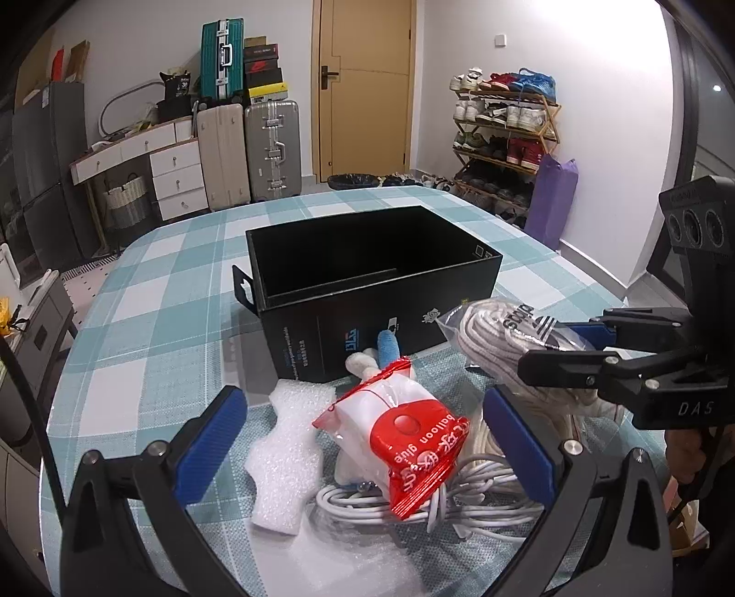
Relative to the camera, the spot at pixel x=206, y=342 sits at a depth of 0.213 meters.
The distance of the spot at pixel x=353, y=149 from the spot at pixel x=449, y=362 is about 2.422 meters.
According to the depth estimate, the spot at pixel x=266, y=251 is 0.233 meters from the camera.
